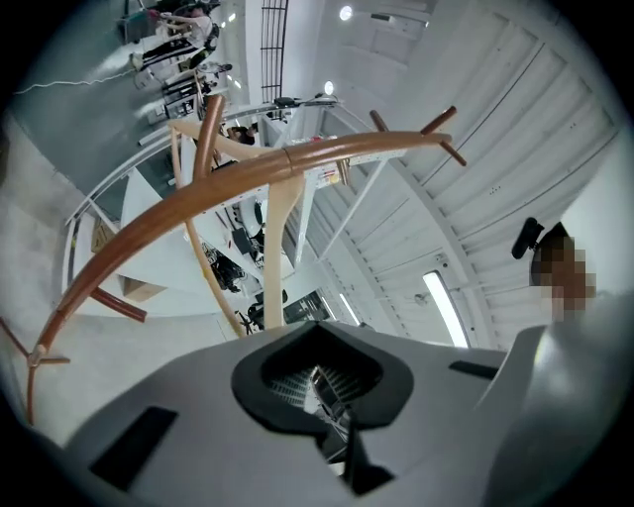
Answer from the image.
the spot at column 285, row 185 depth value = 6.0 inches.
the rack @ column 199, row 203 depth value = 4.4 inches.
the spot at column 295, row 113 depth value = 23.5 inches.
the spot at column 353, row 181 depth value = 35.7 inches.
the spot at column 367, row 189 depth value = 33.4 inches.
the spot at column 258, row 254 depth value = 49.1 inches.
larger camera distance the spot at column 346, row 256 or the spot at column 365, row 171 = The spot at column 346, row 256.
the rack @ column 199, row 203 → the spot at column 295, row 113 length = 32.3 inches.
